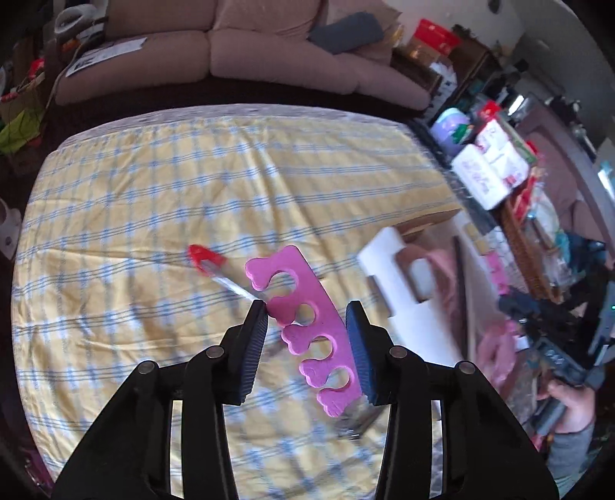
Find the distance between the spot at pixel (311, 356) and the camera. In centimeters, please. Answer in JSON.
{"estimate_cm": 19.1}
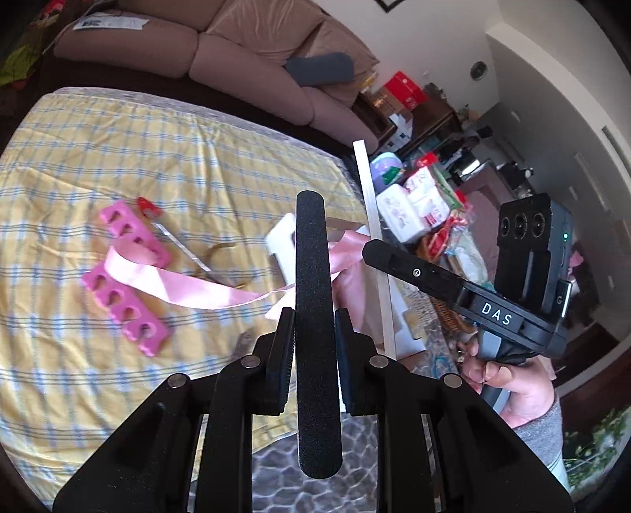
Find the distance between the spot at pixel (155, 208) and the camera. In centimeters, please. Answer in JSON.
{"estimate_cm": 23.3}
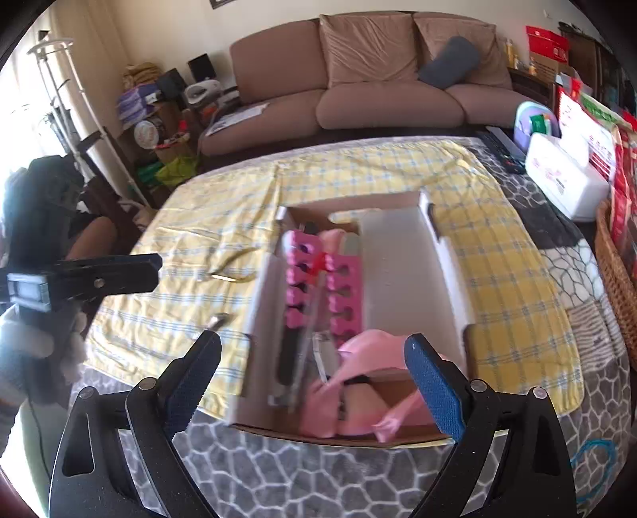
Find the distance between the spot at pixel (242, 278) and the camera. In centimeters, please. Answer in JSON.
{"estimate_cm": 31.7}
